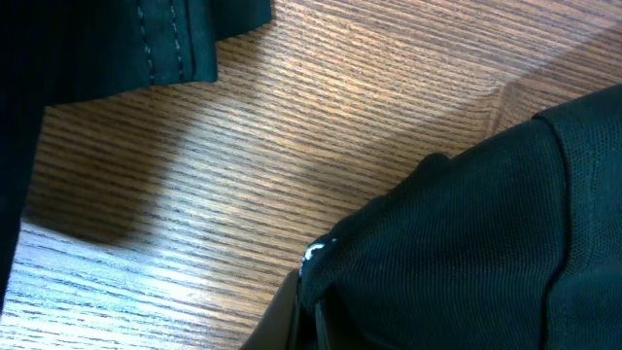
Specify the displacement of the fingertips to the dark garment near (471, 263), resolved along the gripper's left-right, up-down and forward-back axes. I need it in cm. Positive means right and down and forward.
+5.1, -0.5, +0.5

